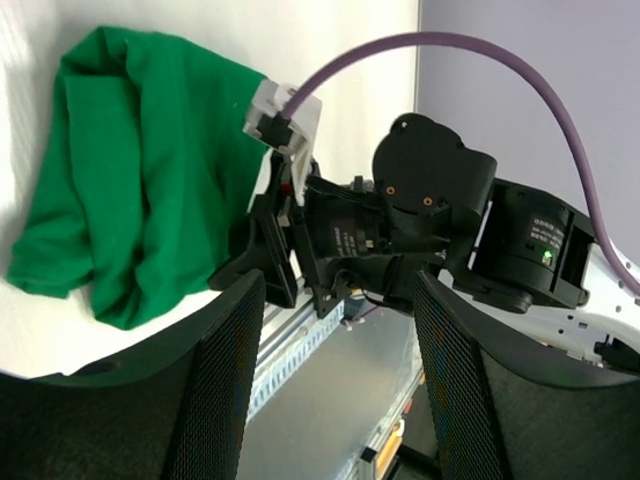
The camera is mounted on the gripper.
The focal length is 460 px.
> How far forward, along the gripper's axis, is the green cloth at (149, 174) from the tips of the jaws?
4.9 in
> Is my end effector aligned on the green cloth inside 2 in? Reply YES or NO.
NO
